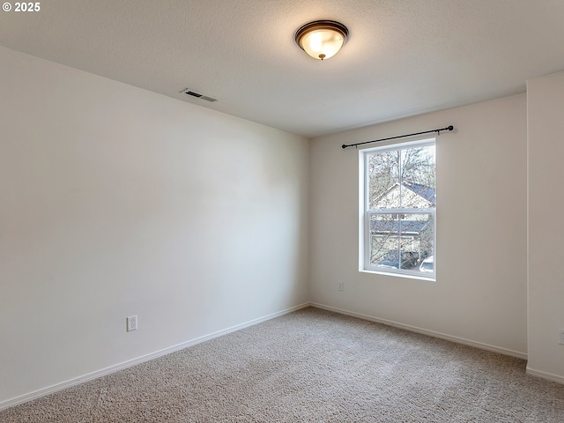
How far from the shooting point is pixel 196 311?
3258 millimetres

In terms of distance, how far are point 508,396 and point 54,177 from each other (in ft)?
12.0

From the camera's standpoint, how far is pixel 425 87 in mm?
2848

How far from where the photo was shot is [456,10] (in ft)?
5.84

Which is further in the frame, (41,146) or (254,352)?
(254,352)

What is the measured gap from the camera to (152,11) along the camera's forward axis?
1806 mm

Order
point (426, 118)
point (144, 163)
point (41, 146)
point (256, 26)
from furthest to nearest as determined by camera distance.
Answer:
point (426, 118) → point (144, 163) → point (41, 146) → point (256, 26)

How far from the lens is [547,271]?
8.37 feet

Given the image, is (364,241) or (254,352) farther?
(364,241)

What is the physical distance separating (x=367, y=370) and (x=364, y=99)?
2474mm

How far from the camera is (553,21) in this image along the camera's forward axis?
187cm

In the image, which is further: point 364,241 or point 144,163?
point 364,241

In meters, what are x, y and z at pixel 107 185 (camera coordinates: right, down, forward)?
(-1.45, -0.22, 2.64)

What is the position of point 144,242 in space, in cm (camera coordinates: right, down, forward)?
(-124, 28, 287)

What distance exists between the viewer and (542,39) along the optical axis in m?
2.06

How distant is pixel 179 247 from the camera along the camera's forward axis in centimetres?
313

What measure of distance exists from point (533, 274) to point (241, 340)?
2716 mm

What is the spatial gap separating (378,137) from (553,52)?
186 cm

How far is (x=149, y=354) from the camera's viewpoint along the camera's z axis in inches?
113

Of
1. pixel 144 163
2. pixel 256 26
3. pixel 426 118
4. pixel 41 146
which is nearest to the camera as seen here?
pixel 256 26

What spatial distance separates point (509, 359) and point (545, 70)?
8.11ft

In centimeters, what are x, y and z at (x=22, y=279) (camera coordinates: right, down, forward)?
(-182, 48, 223)

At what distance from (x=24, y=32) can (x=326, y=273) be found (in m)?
3.88
